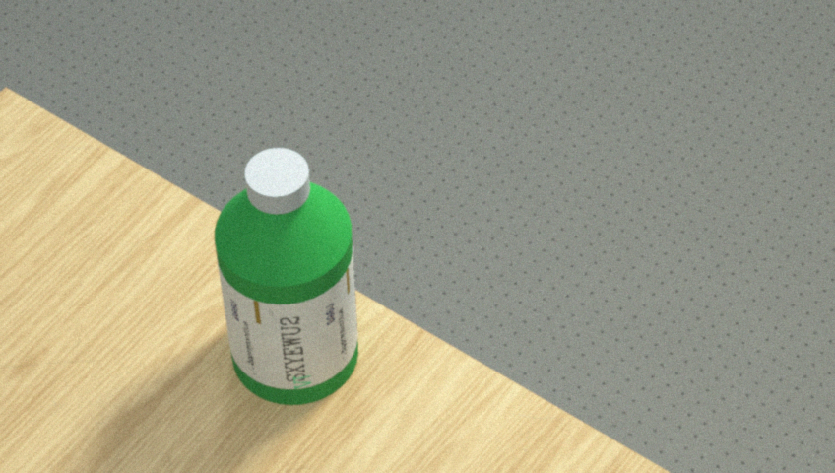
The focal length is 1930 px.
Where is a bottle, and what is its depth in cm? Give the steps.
Location: (288, 283)
Endpoints: (220, 281), (354, 271)
Size in the image = sqrt((354 - 220)**2 + (281 - 271)**2) = 134 px
True size ~ 6.6 cm
Depth = focal length * true size / size in the image = 1930 * 6.6 / 134 = 95.1 cm
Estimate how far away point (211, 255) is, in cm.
106.7
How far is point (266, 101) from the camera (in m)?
2.003
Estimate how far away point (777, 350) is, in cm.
180.1
